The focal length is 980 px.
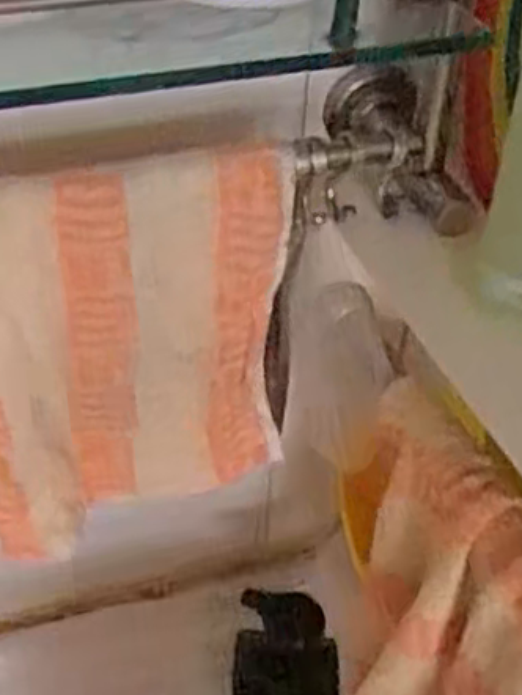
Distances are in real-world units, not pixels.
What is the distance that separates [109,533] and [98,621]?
0.083m

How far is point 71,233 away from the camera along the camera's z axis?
0.395 metres

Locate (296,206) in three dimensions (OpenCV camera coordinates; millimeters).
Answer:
(16, -63, 437)

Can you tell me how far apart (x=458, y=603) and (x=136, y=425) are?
167 millimetres

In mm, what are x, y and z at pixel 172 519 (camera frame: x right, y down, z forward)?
(-58, 111, 645)

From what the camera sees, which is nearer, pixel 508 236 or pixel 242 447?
pixel 508 236

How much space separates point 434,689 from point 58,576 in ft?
0.901

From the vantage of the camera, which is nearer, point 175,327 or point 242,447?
point 175,327

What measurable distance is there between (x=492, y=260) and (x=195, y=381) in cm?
15.9

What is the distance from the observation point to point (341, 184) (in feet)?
1.445

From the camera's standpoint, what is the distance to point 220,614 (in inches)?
26.70

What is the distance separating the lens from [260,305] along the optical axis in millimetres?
450

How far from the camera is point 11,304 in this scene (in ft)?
1.350

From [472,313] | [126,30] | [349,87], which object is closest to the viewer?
[126,30]

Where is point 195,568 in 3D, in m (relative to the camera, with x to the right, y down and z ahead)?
(-0.045, 0.149, 0.679)

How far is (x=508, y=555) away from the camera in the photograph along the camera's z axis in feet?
1.326

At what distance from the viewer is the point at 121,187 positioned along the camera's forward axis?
383 millimetres

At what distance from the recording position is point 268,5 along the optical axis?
35.4 cm

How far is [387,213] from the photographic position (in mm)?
453

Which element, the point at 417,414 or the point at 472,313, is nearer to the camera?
the point at 472,313

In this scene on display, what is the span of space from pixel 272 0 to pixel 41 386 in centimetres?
19.8

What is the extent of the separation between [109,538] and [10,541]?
0.169 m

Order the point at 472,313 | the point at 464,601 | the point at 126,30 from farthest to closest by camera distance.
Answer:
the point at 464,601 → the point at 472,313 → the point at 126,30
